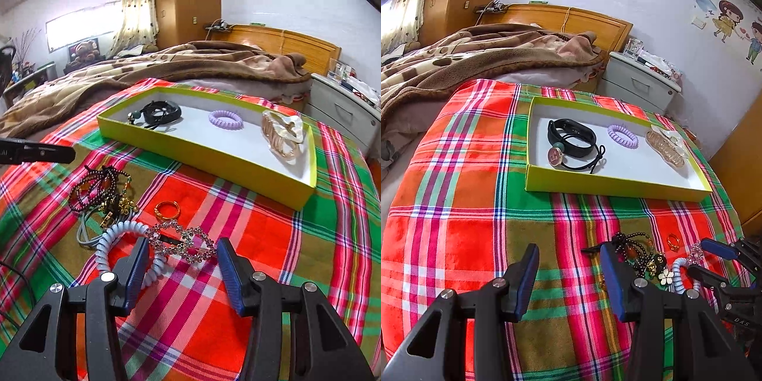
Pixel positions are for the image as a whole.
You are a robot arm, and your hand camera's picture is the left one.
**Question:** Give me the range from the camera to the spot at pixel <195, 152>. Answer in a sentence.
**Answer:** The spot at pixel <195, 152> sits about 16.9 centimetres away.

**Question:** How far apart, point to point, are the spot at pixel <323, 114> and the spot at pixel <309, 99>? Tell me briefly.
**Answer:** Estimated: 10.5 centimetres.

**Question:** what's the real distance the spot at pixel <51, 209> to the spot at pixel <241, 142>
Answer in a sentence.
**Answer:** My estimate is 23.7 centimetres.

